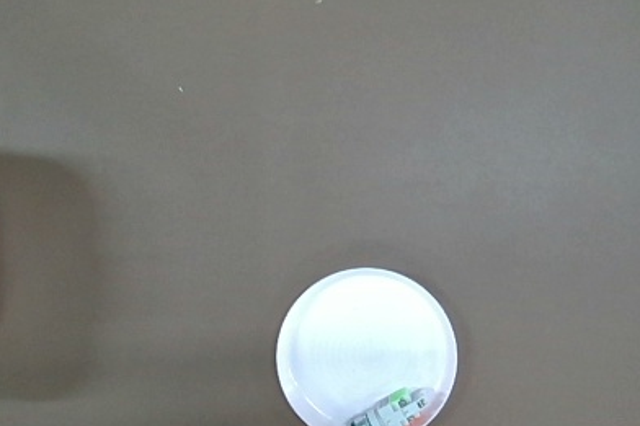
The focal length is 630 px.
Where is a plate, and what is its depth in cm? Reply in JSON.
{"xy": [366, 335], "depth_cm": 65.6}
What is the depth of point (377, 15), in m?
0.64
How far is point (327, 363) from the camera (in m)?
0.66
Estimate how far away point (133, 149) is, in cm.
65.0
